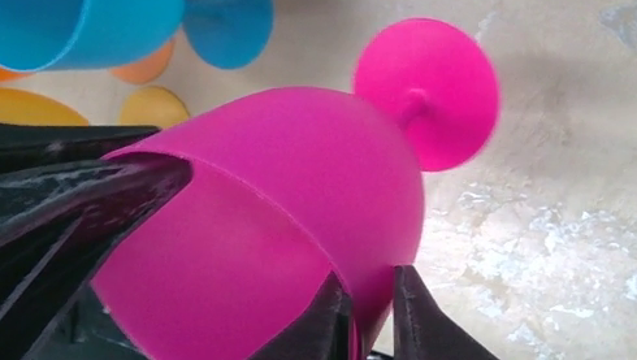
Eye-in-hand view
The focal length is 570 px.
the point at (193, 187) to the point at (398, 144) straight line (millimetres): 69
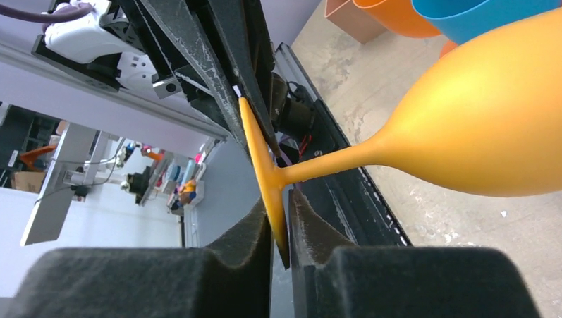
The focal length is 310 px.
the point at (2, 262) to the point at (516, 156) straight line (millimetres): 3032
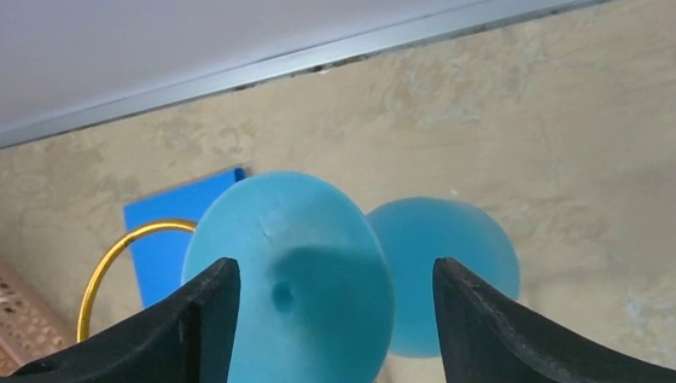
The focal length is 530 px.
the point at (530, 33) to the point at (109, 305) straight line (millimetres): 553
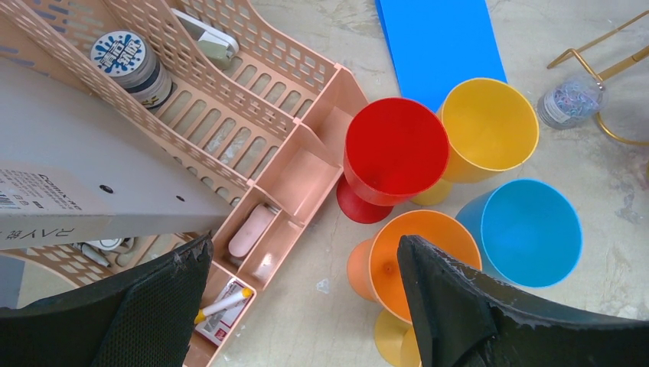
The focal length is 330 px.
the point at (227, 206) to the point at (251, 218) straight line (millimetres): 44
